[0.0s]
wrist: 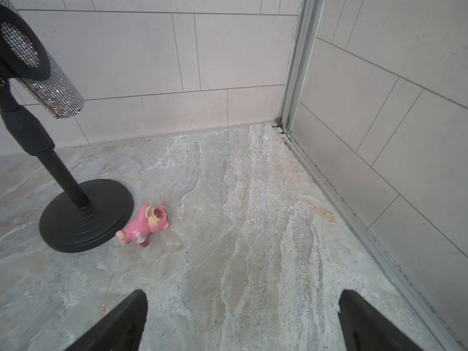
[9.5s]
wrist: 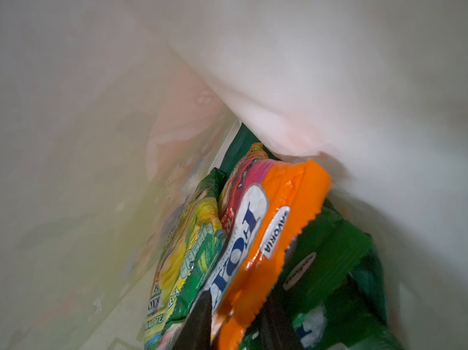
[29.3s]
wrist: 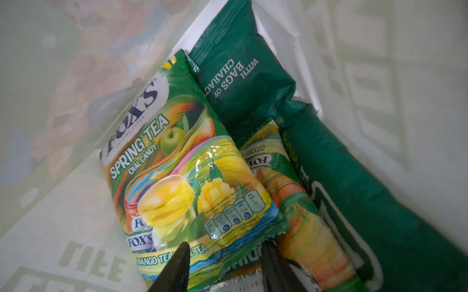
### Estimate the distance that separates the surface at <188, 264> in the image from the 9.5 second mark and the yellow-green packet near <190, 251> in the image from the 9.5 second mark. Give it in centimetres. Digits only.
0.9

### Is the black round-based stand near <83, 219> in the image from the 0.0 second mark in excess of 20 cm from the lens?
Yes.

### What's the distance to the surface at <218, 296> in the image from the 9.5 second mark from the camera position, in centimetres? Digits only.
9.3

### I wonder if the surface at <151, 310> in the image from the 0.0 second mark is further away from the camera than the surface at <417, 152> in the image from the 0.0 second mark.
No.

